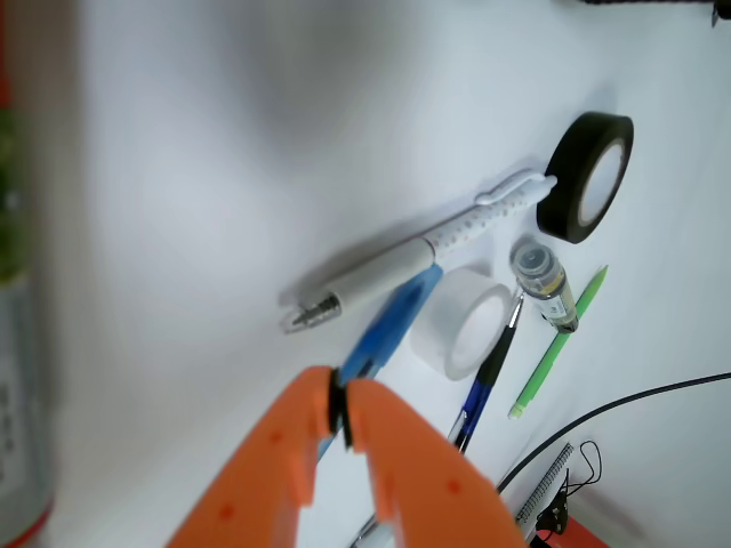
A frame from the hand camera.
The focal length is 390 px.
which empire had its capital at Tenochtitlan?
The Aztec Empire
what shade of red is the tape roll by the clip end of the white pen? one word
Black
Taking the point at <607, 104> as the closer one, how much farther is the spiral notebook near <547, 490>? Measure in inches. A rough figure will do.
18 inches
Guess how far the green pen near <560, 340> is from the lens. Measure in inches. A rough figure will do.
12 inches
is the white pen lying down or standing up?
The white pen is lying down on the white surface.
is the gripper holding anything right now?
It doesn't clearly hold anything; its orange fingertips are together in front of a blue item.
